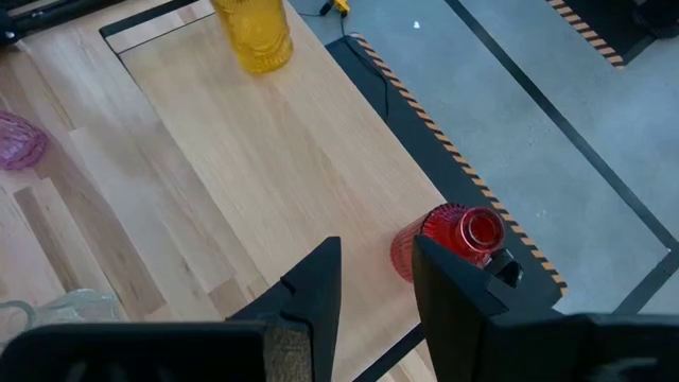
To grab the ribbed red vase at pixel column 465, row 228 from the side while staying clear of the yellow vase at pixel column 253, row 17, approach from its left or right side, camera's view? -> right
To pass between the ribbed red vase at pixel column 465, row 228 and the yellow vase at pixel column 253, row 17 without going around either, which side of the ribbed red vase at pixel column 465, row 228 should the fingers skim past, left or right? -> left
